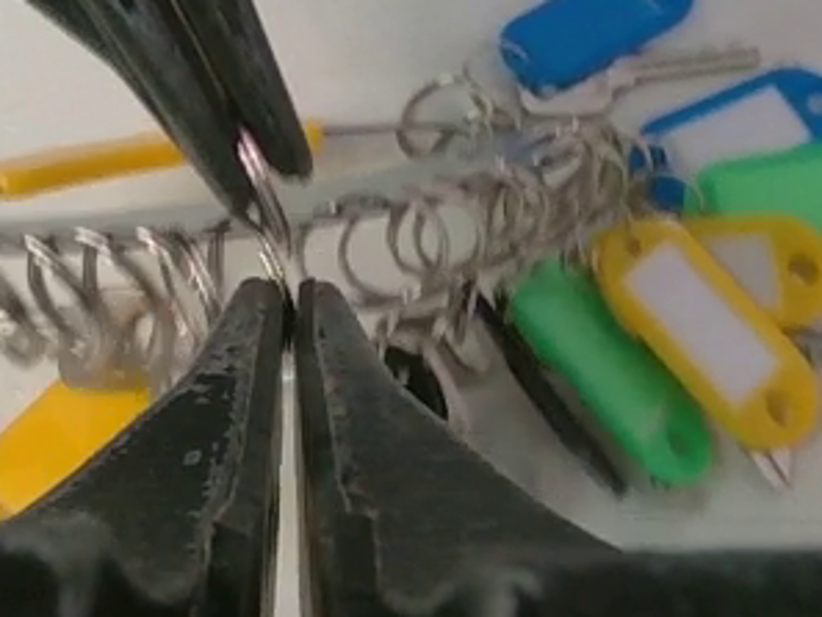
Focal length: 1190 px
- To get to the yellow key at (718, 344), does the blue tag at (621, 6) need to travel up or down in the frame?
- Down
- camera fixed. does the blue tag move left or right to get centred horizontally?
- Left
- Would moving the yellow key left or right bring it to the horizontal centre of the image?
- Left
